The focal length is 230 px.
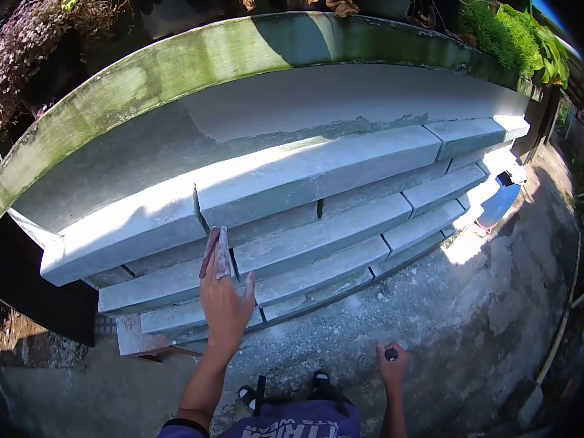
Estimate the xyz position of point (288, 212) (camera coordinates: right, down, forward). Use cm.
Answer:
(-0.8, -1.7, 60.3)

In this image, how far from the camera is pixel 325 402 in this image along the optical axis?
48.9 centimetres

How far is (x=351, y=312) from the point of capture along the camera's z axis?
1.451m

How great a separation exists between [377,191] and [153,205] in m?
0.624

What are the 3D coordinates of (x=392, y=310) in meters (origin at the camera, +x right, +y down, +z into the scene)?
(0.756, 0.668, 1.445)

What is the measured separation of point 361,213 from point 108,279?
836 mm

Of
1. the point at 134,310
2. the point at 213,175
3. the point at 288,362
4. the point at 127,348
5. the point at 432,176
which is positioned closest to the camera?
the point at 213,175

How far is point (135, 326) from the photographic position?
1.019 metres

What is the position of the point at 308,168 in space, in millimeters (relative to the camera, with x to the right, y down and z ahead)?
(32, -95, 415)

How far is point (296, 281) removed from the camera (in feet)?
2.779

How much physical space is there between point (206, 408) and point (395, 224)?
3.191ft

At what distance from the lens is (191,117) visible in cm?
31.8

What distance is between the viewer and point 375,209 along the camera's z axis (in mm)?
687

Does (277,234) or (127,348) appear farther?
(127,348)

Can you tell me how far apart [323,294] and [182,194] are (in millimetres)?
874

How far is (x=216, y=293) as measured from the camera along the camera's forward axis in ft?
1.033

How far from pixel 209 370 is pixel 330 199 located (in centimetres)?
50.7

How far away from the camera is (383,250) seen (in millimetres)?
906

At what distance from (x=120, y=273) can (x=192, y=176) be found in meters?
0.415

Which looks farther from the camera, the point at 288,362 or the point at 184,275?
the point at 288,362

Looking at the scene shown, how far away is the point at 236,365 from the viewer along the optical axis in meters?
1.229

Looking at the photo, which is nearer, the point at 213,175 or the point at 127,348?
the point at 213,175

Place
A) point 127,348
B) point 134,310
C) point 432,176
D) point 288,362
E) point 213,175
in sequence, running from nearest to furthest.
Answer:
point 213,175, point 134,310, point 432,176, point 127,348, point 288,362
